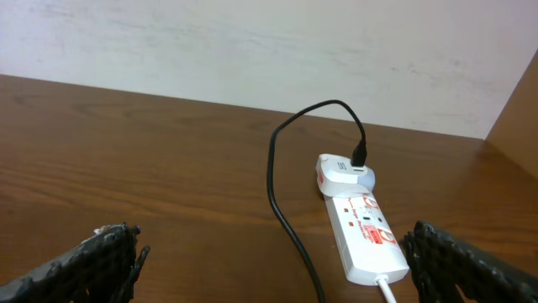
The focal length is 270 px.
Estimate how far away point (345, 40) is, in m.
0.546
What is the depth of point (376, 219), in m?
0.311
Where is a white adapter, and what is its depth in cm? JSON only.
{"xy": [374, 263], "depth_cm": 26.2}
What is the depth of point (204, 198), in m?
0.345
